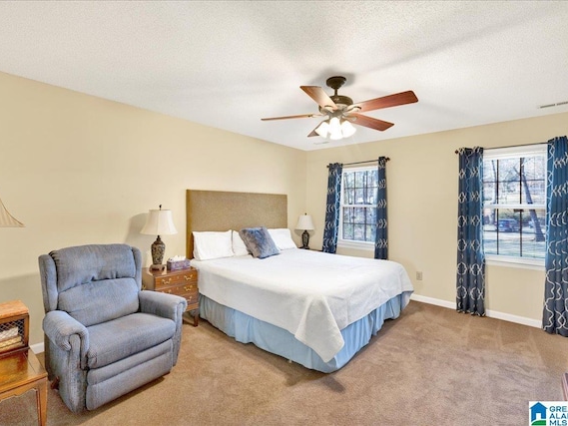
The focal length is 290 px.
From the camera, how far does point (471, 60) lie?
226 centimetres

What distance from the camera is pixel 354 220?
5256mm

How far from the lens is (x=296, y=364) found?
8.43 ft

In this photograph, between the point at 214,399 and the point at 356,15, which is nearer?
the point at 356,15

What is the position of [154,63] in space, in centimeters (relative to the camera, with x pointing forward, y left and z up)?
(228, 105, 121)

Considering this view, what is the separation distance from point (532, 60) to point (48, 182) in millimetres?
4270

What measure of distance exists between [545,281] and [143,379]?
14.2 ft

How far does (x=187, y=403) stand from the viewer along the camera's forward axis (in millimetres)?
2021

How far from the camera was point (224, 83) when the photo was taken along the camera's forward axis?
2.64 meters

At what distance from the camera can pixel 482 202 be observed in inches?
152

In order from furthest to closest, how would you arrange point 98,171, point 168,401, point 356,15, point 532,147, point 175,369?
point 532,147
point 98,171
point 175,369
point 168,401
point 356,15

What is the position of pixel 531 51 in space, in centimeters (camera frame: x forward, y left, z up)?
(214, -178, 117)

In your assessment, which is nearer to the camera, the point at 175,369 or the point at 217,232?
the point at 175,369

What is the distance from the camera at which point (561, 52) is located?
216 cm

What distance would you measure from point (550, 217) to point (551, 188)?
346 millimetres

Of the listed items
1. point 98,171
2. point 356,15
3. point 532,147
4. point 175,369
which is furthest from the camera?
point 532,147

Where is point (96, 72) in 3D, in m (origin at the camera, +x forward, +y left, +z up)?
(2.43, 1.63, 1.22)

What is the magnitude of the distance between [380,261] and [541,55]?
244 centimetres

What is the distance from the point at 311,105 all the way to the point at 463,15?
1.62m

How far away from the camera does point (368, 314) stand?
298 centimetres

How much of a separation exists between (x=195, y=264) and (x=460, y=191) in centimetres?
363

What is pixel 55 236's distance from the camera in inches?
107
